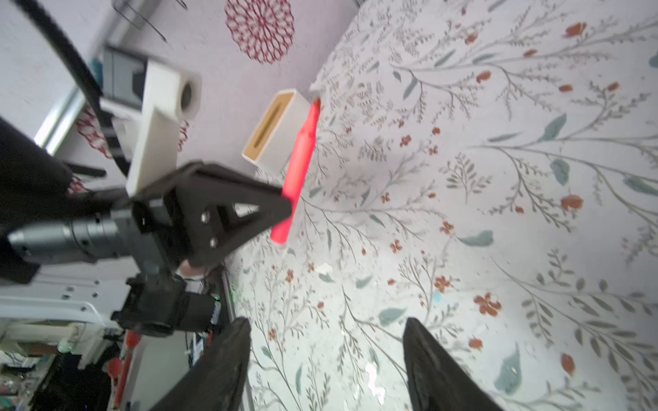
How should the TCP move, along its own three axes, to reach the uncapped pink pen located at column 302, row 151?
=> 16mm to the left, 40mm up, 107mm forward
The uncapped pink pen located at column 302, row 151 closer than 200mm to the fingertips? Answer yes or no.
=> yes
